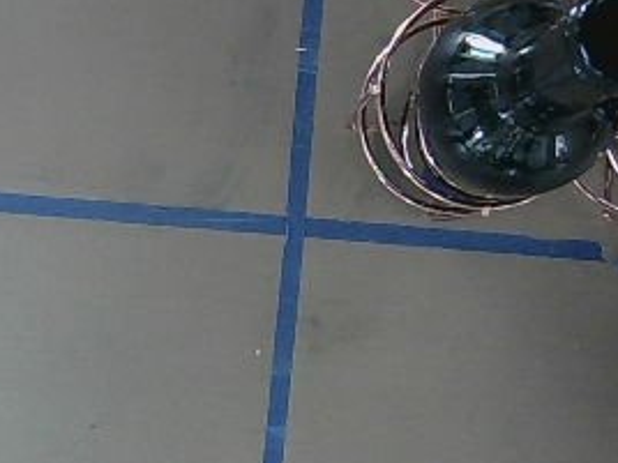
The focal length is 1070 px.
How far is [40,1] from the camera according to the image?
528 millimetres

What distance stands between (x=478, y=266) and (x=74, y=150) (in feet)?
0.687

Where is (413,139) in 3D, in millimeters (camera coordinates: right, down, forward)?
(41, -36, 425)

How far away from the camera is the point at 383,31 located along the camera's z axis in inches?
21.22

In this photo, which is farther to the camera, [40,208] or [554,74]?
[40,208]

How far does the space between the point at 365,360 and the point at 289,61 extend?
0.154 m

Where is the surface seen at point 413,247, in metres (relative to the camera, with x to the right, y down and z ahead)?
(0.052, 0.008, 0.538)

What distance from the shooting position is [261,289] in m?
0.533

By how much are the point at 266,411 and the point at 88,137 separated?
16.4cm

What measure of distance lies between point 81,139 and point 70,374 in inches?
4.65

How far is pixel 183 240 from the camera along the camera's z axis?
20.91 inches

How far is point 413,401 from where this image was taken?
0.538 m

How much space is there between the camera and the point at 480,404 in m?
0.540

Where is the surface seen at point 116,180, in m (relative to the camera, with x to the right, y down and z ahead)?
(-0.096, -0.025, 0.529)

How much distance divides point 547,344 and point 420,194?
0.325ft

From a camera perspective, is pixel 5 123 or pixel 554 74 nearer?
pixel 554 74

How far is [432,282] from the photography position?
53.9 centimetres

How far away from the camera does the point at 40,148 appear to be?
527mm

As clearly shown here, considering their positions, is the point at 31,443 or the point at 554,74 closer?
the point at 554,74

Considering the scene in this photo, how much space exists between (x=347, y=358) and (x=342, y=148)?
4.13 inches

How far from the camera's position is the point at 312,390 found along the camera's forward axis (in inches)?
21.05
